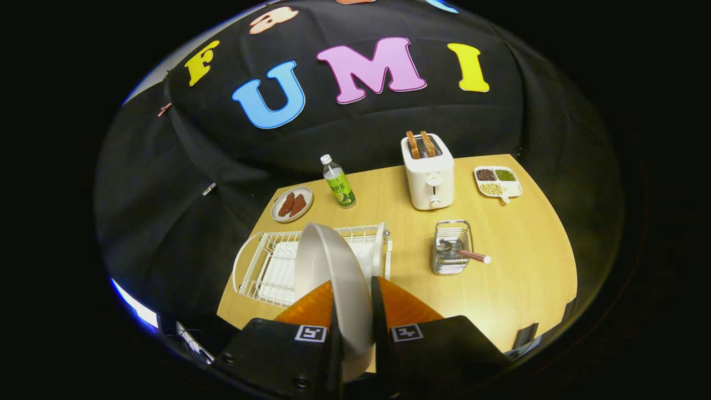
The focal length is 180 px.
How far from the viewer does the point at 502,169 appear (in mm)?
482

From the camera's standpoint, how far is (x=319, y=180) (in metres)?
0.81

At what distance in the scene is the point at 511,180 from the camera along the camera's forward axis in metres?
0.44

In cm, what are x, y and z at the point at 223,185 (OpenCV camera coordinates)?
(-76.3, -13.8, 79.8)

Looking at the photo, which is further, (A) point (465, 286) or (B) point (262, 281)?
(B) point (262, 281)

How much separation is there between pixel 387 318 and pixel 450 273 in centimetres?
31.7

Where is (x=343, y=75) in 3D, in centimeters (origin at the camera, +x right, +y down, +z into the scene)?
(-6.1, -52.8, 47.1)

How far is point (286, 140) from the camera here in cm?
66.9

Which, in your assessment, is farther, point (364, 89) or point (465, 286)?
point (364, 89)

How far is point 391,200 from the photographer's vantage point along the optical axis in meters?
0.57

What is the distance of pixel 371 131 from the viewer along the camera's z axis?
64.6 centimetres

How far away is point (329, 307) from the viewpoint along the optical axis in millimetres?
91

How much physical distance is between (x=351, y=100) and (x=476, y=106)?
1.706 ft

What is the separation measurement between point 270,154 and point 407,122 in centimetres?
60.9

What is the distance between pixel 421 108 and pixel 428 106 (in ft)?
0.11

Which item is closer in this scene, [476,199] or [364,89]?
[476,199]

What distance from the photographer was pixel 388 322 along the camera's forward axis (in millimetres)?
75

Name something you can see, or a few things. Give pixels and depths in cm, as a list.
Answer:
- bottle [338,184]: 52.0 cm
